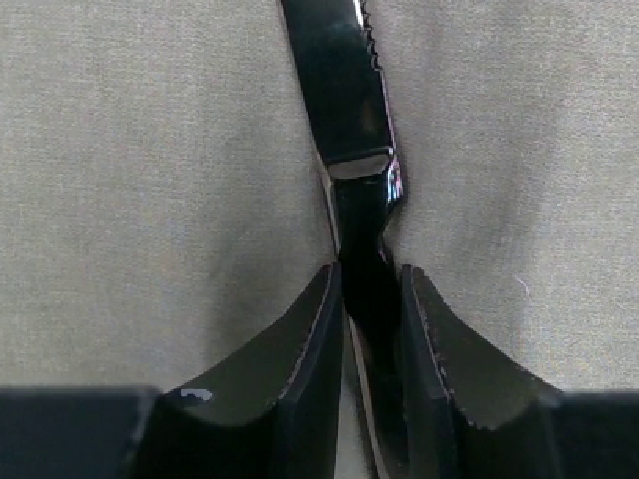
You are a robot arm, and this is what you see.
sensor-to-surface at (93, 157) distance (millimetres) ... 150
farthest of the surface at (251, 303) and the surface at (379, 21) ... surface at (251, 303)
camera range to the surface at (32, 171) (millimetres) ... 153
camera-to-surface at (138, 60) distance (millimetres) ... 142
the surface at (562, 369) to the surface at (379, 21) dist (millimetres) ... 93
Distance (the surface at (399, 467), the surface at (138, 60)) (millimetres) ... 116
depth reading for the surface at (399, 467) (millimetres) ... 156
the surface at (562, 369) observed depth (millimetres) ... 146
